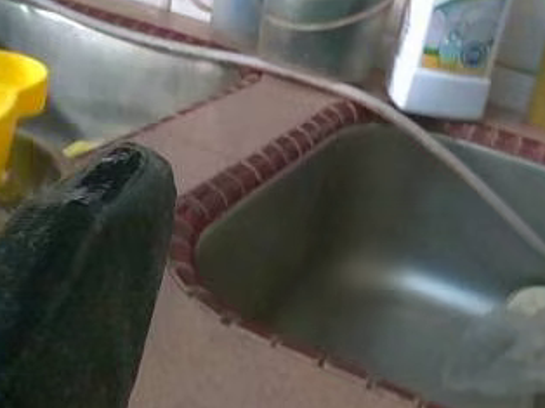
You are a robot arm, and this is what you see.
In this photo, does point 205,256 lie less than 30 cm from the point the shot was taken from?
no
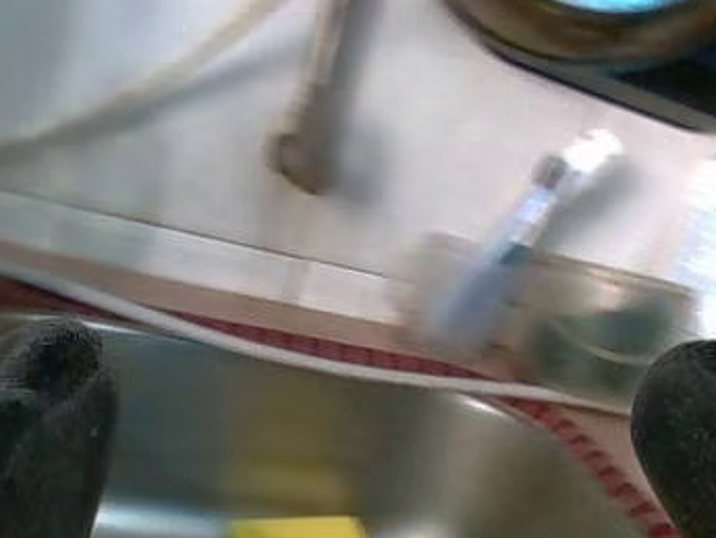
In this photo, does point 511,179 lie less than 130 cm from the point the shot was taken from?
yes
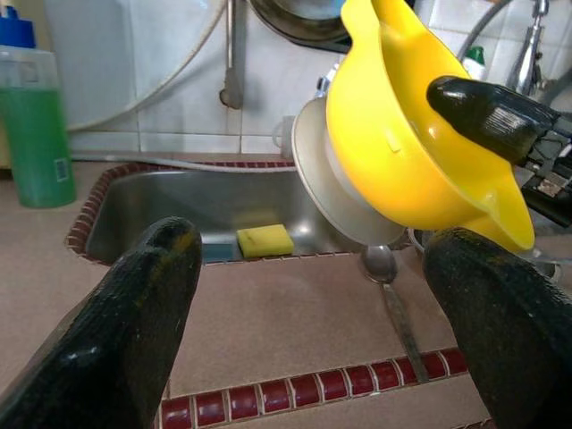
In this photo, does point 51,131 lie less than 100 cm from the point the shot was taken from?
yes
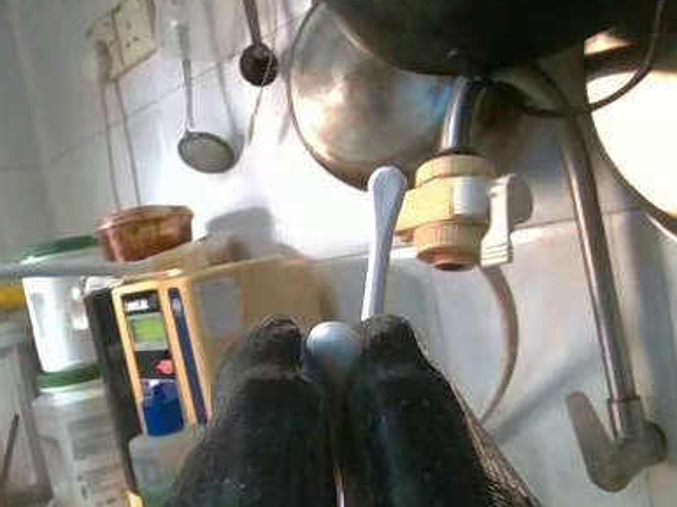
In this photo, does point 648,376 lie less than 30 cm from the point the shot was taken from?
no
